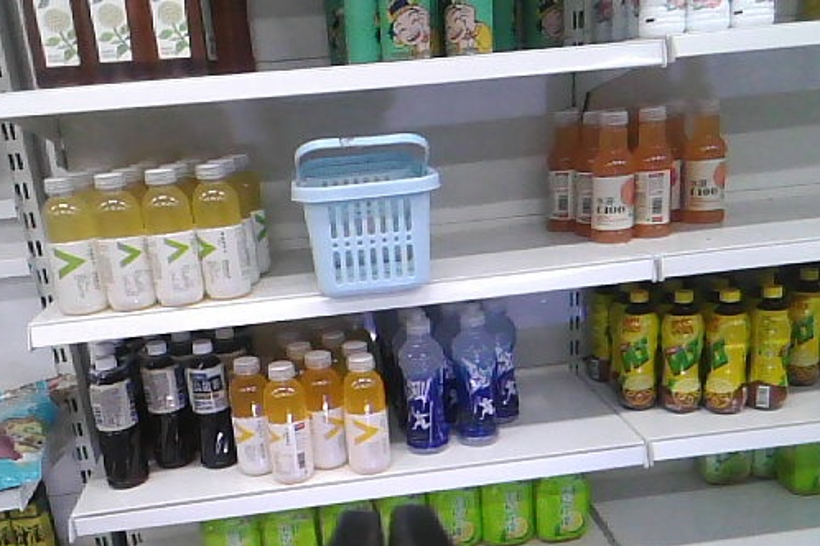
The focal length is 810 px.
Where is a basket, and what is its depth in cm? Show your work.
Location: (366, 231)
Edge pixels: (303, 220), (430, 210)
Apparent size = √((430 - 303)² + (220 - 210)²) = 127 px
Actual size ≈ 15.3 cm
Distance = focal length × actual size / apparent size = 810 × 15.3 / 127 = 97.6 cm
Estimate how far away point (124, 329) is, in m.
1.01
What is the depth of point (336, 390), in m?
1.12
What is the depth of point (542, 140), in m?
1.36
